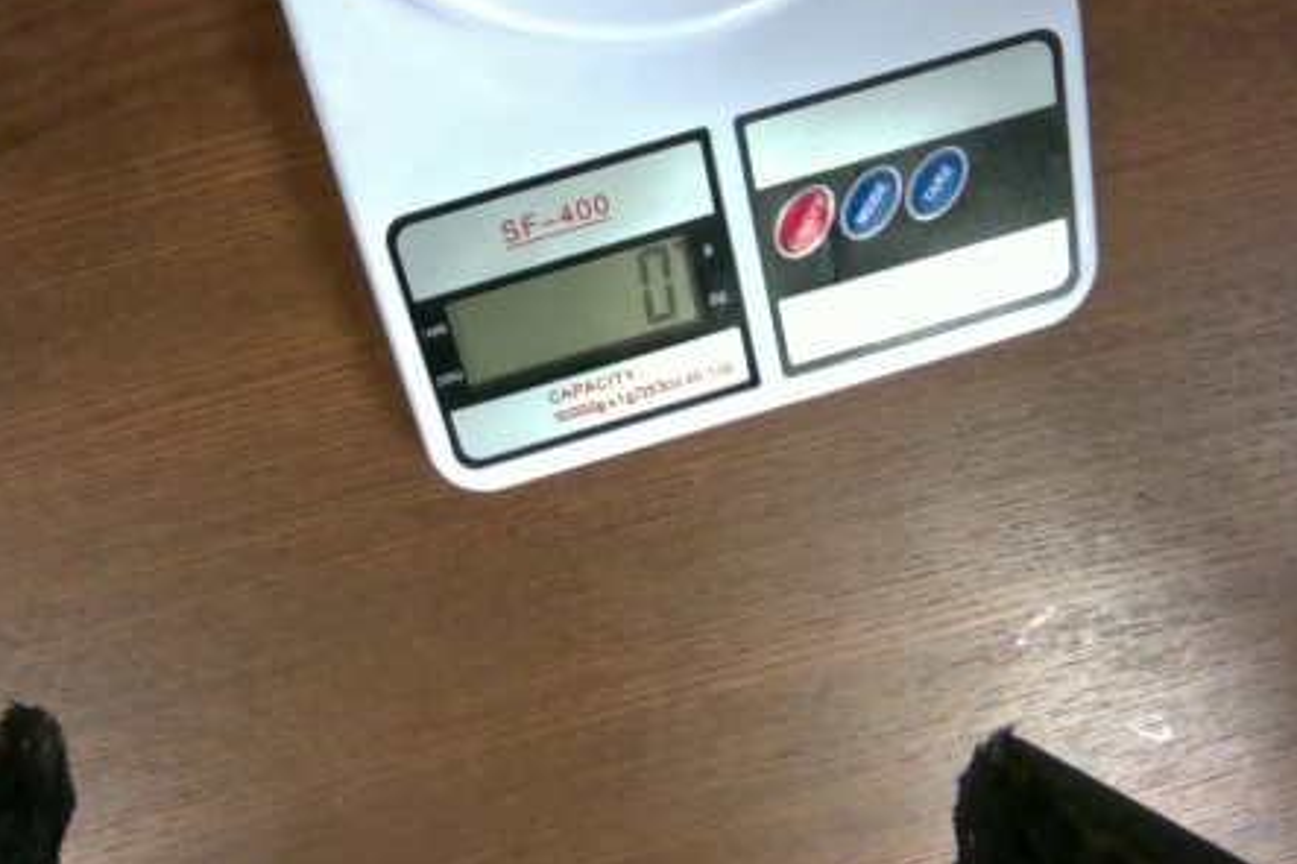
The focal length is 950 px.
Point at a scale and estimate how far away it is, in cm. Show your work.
Position in the image: (709, 130)
Endpoints: (345, 204), (1087, 153)
Size in pixels = √((1087 - 345)² + (204 - 153)²) = 744 px
True size ≈ 15.5 cm
Distance = focal length × true size / size in pixels = 950 × 15.5 / 744 = 19.8 cm
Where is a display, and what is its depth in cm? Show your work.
Position in the image: (610, 300)
Endpoints: (458, 343), (692, 278)
Size in pixels = √((692 - 458)² + (343 - 278)²) = 243 px
True size ≈ 5.1 cm
Distance = focal length × true size / size in pixels = 950 × 5.1 / 243 = 19.9 cm
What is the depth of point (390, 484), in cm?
22.4
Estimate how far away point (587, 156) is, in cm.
19.0
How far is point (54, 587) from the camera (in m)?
0.225
